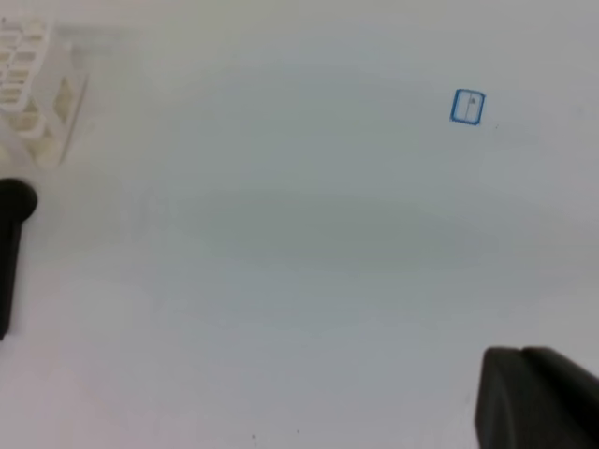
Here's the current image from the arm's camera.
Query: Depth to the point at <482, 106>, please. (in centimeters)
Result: 50.5 centimeters or so.
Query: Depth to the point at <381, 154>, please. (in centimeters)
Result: 47.7 centimeters or so.
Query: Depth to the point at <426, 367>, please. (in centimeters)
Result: 38.8 centimeters or so.
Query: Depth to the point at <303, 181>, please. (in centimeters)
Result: 46.0 centimeters or so.
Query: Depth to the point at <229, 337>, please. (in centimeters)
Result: 39.1 centimeters or so.
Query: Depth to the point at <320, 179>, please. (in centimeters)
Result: 46.2 centimeters or so.
